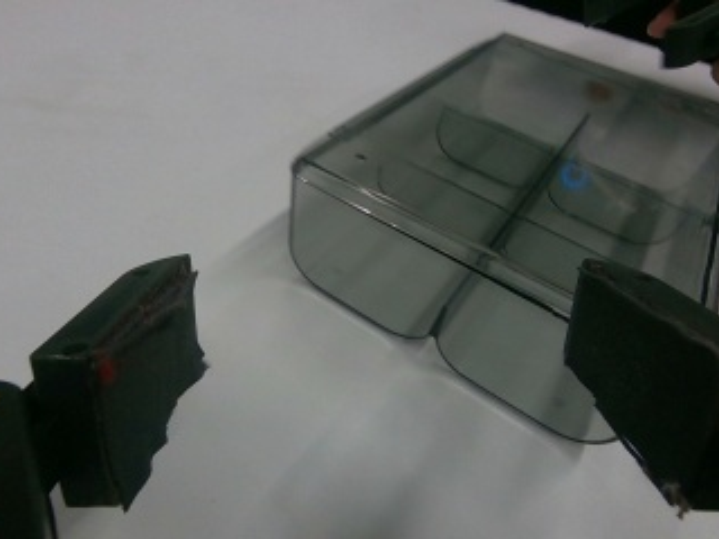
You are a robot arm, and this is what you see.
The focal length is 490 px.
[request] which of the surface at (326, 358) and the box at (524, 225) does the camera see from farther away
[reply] The box at (524, 225).
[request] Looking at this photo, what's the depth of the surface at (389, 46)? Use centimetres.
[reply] 36.1 cm.
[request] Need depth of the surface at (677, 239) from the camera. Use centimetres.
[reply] 21.4 cm.
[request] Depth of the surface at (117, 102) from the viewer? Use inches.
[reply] 9.8 in.
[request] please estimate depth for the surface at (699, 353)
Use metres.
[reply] 0.068 m.
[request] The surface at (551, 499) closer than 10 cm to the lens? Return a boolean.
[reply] False
